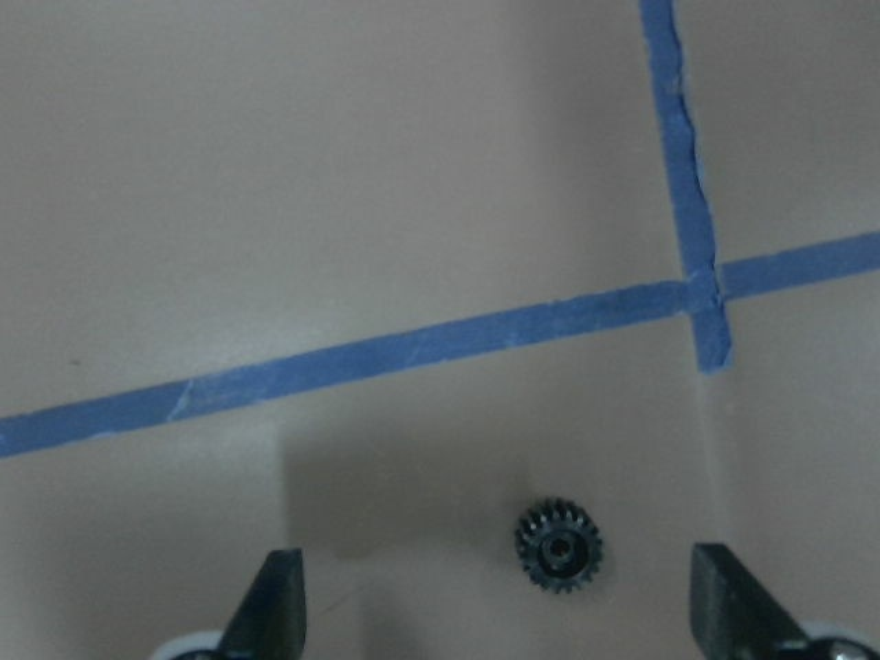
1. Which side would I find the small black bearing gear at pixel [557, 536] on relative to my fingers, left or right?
right
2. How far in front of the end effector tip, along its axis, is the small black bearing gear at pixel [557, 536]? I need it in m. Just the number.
0.007
